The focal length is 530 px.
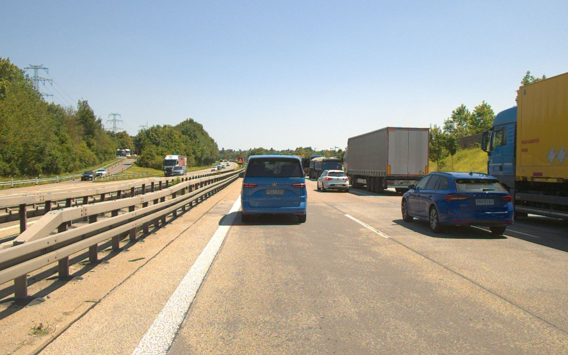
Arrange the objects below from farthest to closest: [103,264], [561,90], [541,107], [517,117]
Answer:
1. [517,117]
2. [541,107]
3. [561,90]
4. [103,264]

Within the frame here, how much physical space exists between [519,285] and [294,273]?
3.04 metres

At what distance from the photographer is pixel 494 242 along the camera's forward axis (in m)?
11.3

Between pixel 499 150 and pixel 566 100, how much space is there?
4072 millimetres

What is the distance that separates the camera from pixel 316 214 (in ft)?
58.7

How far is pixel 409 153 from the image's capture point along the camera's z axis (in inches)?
1253

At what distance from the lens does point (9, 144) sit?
71176 mm

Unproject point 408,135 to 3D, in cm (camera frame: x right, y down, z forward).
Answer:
(748, -239, 3184)

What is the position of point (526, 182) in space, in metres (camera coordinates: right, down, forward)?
(7.41, 0.15, 16.31)

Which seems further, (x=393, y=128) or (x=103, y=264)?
(x=393, y=128)

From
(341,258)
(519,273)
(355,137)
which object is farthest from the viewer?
(355,137)

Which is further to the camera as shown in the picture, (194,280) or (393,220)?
(393,220)

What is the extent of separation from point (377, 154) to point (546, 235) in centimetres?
2213

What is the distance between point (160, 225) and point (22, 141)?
67.5 meters

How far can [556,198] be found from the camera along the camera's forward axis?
14.3 meters

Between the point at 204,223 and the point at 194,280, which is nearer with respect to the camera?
the point at 194,280

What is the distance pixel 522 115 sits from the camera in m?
16.1

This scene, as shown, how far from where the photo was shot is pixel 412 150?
3187 centimetres

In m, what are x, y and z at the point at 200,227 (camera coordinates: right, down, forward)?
(-2.21, 1.26, 14.14)

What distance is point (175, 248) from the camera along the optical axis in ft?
33.9

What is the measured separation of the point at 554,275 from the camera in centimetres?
786

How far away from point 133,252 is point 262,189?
5.05 m

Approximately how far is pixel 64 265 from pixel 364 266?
4.40 m
